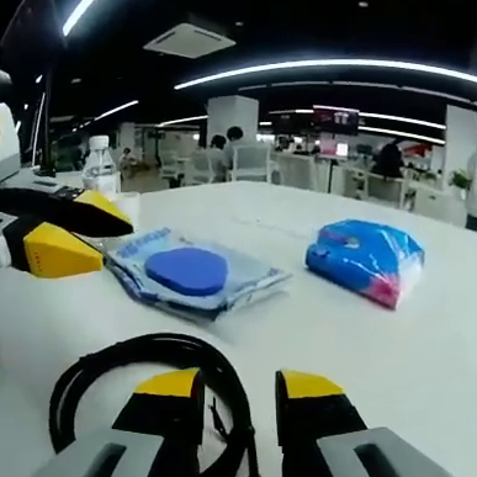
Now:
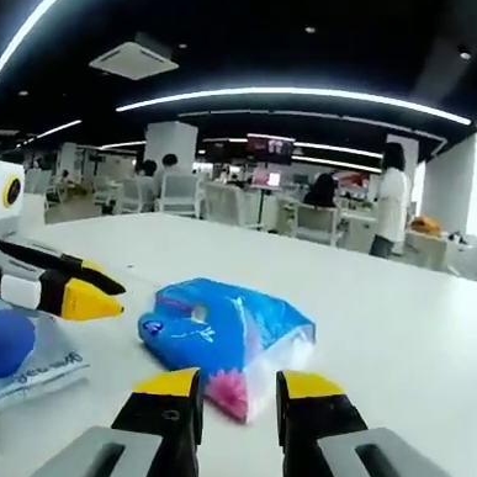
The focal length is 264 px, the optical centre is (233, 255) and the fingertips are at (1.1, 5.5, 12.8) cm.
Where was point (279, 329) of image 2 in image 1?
[406, 253]
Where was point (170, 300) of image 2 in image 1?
[331, 234]
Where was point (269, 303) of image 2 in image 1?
[399, 235]
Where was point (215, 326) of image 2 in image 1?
[367, 251]
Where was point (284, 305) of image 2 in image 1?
[407, 237]
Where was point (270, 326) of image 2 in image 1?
[403, 249]
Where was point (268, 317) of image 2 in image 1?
[400, 244]
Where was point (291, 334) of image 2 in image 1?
[411, 257]
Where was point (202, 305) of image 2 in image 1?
[355, 237]
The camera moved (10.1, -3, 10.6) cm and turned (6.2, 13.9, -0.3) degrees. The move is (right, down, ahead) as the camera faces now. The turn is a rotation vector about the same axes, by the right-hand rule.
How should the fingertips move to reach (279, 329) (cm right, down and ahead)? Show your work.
Match in image 1: (406, 253)
Lens distortion: too large to triangulate
Estimated depth ~ 19.3 cm
Right of the camera ~ 3.5 cm
Down from the camera ~ 5.6 cm
From the fingertips = (right, down, depth) - fingertips = (3.5, 5.6, 19.3) - (1.1, 5.5, 12.8) = (2.4, 0.1, 6.5) cm
If I closed now, would that point be between the fingertips? no
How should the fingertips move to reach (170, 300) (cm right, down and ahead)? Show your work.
Match in image 1: (331, 234)
Lens distortion: too large to triangulate
Estimated depth ~ 23.4 cm
Right of the camera ~ -5.8 cm
Down from the camera ~ 4.1 cm
From the fingertips = (right, down, depth) - fingertips = (-5.8, 4.1, 23.4) - (1.1, 5.5, 12.8) = (-6.9, -1.4, 10.6) cm
If I closed now, would that point be between the fingertips? no
